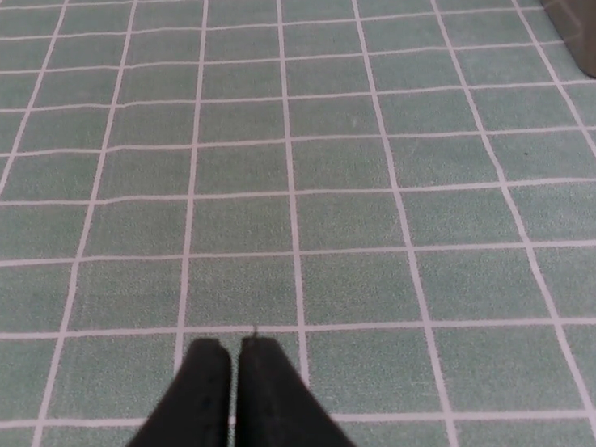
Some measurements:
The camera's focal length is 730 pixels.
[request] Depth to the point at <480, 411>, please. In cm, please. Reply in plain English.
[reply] From where the picture was taken, the point at <480, 411> is about 27.7cm away.
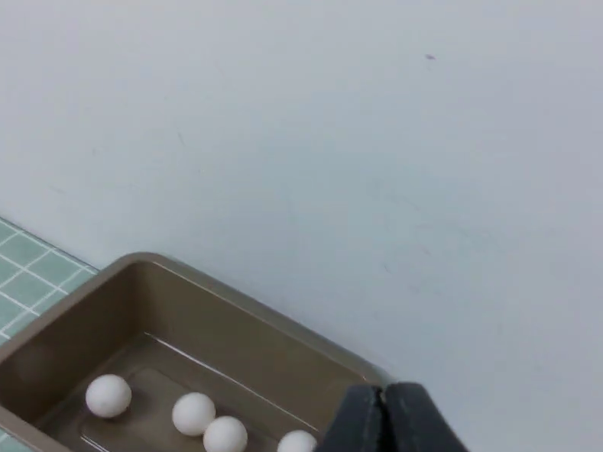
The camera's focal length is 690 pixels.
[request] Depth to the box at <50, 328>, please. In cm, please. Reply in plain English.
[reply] From where the picture was taken, the box at <50, 328> is about 64.4cm away.
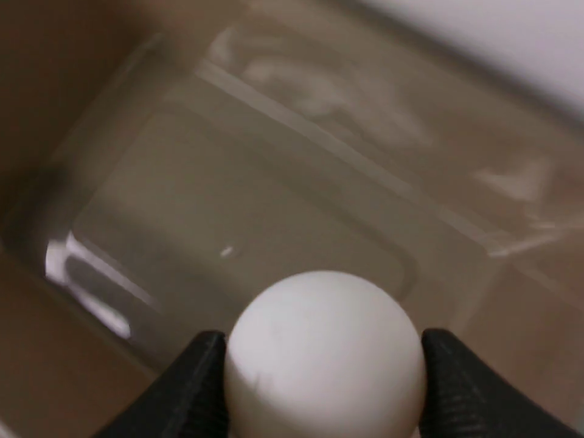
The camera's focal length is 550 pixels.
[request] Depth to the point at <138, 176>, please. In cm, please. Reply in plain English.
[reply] From where the picture was taken, the point at <138, 176> is about 30.9cm away.
